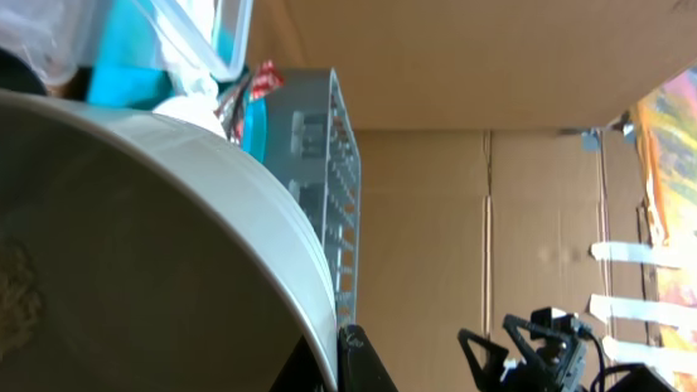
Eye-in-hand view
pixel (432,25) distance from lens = 740 millimetres.
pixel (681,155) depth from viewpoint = 1147 millimetres.
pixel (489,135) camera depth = 1215 millimetres.
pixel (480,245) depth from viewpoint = 1143 millimetres.
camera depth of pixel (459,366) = 1073 millimetres.
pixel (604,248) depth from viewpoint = 1110 millimetres.
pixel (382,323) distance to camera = 1119 millimetres.
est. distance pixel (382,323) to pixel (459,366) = 225 millimetres.
